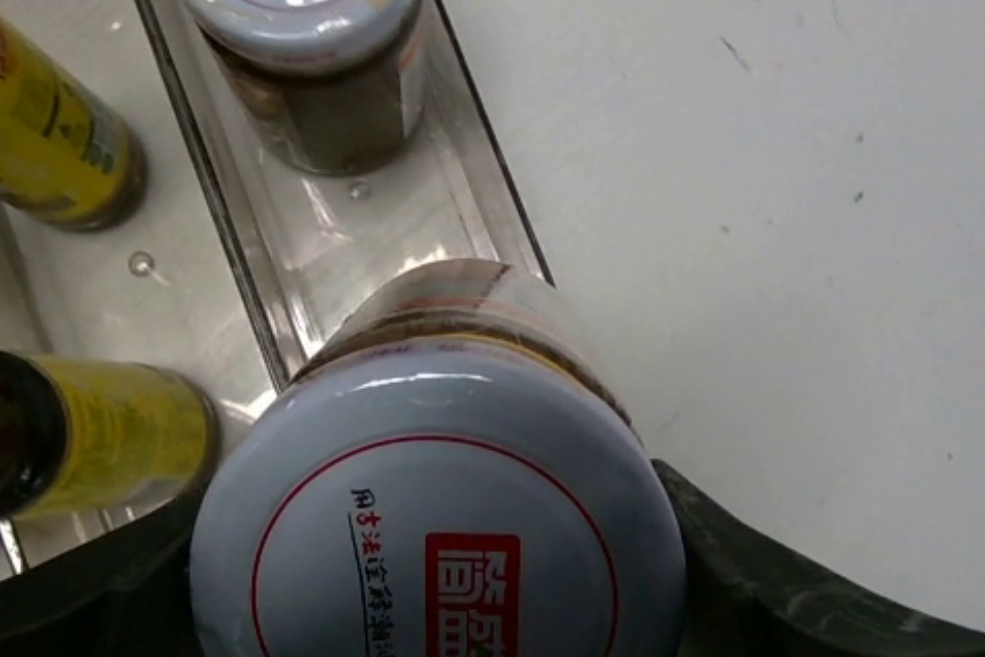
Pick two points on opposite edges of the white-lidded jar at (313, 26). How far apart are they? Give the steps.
Actual size ≈ 5.7 cm
Opposite edges: (199, 26), (424, 26)
Size in the image = 424 − 199 = 225 px
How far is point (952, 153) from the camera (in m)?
0.297
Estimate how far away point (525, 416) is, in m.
0.093
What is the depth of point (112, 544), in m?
0.099
